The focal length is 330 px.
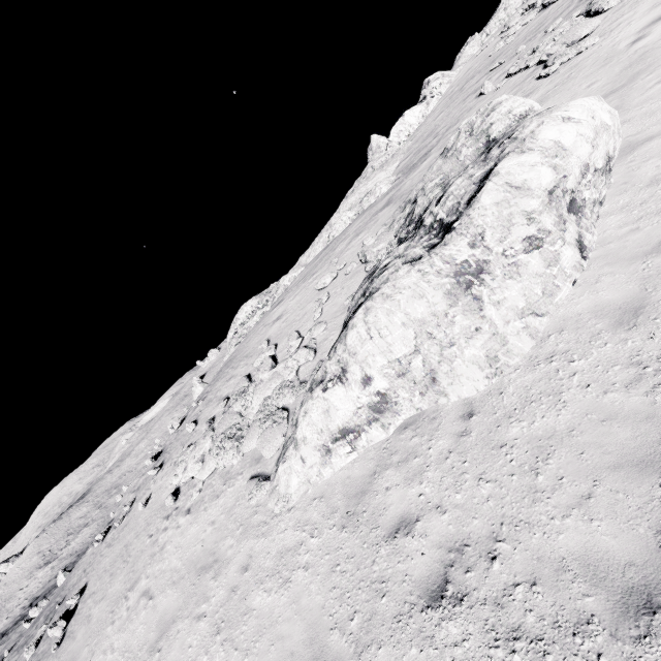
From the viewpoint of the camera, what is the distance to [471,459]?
5.58 metres

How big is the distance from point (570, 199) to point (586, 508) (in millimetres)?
5856

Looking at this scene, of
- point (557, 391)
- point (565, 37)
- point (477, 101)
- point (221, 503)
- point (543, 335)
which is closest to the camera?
point (557, 391)

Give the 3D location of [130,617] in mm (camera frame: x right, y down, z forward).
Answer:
(-5329, 7642, 8812)

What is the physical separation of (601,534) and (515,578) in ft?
3.70

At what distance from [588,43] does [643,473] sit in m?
17.8

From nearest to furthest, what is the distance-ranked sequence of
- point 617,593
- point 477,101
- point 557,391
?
point 617,593, point 557,391, point 477,101

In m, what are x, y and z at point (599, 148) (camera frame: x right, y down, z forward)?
(5.38, -3.65, 6.61)

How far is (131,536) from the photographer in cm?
1253

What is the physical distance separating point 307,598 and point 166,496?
916cm

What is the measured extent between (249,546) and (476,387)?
20.3ft

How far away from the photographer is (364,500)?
6.42 metres

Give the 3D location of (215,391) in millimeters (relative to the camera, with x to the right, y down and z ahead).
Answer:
(-6032, 3219, 17312)

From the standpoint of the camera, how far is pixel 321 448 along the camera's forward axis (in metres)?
7.55

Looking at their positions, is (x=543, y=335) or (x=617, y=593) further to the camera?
(x=543, y=335)

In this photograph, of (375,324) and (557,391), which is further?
(375,324)

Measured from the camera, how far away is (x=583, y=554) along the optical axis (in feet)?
12.5

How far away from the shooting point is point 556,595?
3.72 metres

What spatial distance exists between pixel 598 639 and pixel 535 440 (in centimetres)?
233

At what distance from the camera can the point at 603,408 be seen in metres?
4.79

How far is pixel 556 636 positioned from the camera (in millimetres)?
3498

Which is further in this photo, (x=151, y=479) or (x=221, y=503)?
(x=151, y=479)

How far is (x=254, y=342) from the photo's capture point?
18219 millimetres
